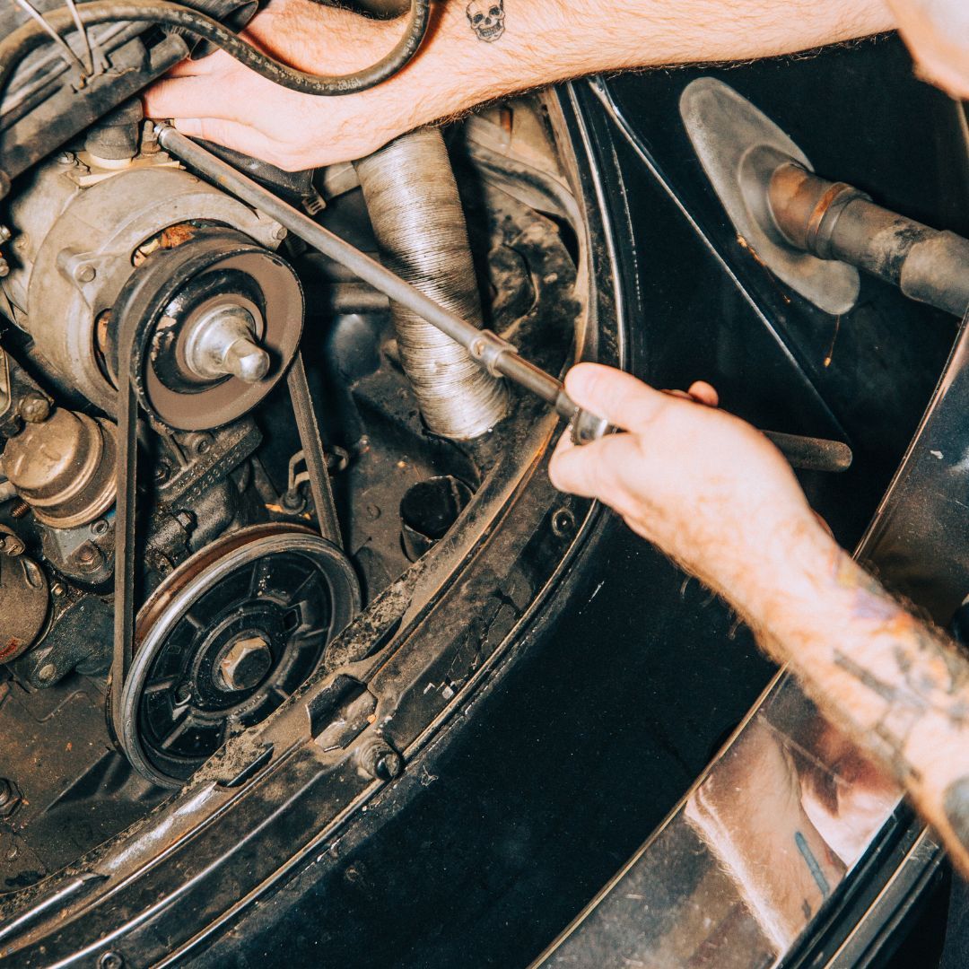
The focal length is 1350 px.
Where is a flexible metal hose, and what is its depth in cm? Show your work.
Position in the image: (438, 274)
Edges: (403, 136), (464, 439)
Span in the image = √((464 - 403)² + (439 - 136)²) = 309 px
True span ≈ 20.0 cm
Distance = focal length · true span / span in the image = 1350 · 20.0 / 309 = 87.4 cm
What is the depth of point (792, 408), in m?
0.87
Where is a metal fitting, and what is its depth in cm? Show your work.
Position in the image: (227, 346)
Edges: (193, 329), (269, 367)
Span in the image = √((269 - 193)² + (367 - 329)²) = 85 px
True span ≈ 4.7 cm
Distance = focal length · true span / span in the image = 1350 · 4.7 / 85 = 74.6 cm
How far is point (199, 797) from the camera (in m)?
0.72
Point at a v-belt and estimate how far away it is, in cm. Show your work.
Position in the image: (126, 484)
Edges: (114, 728), (297, 355)
Span in the image = √((297 - 114)² + (728 - 355)²) = 415 px
True span ≈ 23.8 cm
Distance = focal length · true span / span in the image = 1350 · 23.8 / 415 = 77.4 cm
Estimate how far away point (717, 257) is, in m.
0.88
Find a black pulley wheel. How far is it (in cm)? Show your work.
Position in the image: (229, 643)
Edges: (130, 758), (324, 539)
Span in the image = √((324 - 130)² + (758 - 539)²) = 293 px
True span ≈ 18.0 cm
Distance = focal length · true span / span in the image = 1350 · 18.0 / 293 = 82.9 cm
